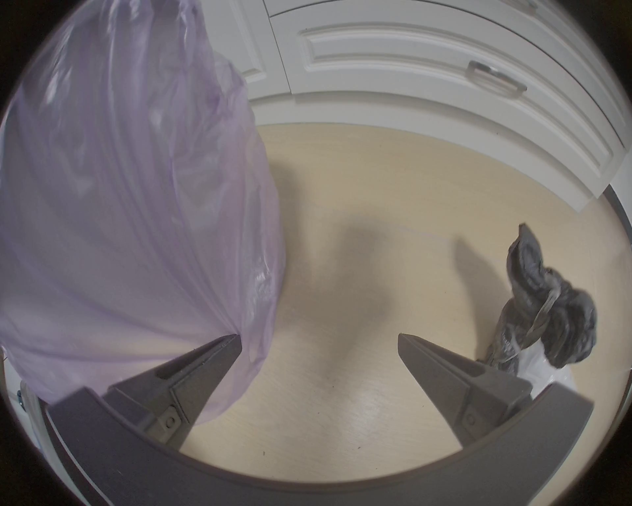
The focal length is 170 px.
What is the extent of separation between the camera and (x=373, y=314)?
17.0cm

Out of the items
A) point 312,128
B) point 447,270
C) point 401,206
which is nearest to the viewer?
point 447,270

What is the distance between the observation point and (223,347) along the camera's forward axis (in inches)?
2.80

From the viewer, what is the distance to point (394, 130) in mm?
300

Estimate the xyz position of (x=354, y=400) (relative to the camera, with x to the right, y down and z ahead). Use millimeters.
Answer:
(38, 145, 134)

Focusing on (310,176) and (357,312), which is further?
(310,176)

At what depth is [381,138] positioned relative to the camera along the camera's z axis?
0.29 m

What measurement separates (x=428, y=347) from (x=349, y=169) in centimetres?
27.5

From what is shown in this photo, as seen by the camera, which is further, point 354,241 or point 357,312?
point 354,241

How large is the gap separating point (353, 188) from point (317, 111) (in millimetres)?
257

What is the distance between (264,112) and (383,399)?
617 mm

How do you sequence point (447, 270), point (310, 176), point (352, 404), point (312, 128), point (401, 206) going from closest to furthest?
point (352, 404), point (447, 270), point (401, 206), point (310, 176), point (312, 128)

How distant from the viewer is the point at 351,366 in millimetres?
151

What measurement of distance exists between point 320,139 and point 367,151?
0.11 m

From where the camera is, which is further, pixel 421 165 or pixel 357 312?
pixel 421 165

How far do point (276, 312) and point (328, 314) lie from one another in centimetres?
6.1

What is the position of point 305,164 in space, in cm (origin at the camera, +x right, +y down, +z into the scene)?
(-1.8, -16.5, 29.4)

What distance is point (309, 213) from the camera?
242 mm

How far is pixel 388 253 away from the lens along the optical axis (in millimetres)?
195

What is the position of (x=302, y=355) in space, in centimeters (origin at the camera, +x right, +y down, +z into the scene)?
(-1.5, 10.8, 16.4)

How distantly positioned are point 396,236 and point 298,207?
14.4 cm

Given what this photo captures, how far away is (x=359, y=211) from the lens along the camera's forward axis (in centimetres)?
22.7

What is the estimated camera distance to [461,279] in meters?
0.16
